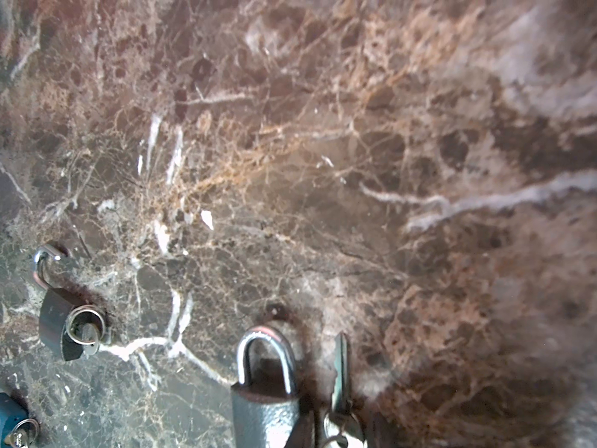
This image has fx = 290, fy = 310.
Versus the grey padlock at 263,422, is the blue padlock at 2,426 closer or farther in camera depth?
farther
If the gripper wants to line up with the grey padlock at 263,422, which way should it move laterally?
left
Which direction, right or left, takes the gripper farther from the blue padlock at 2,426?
right
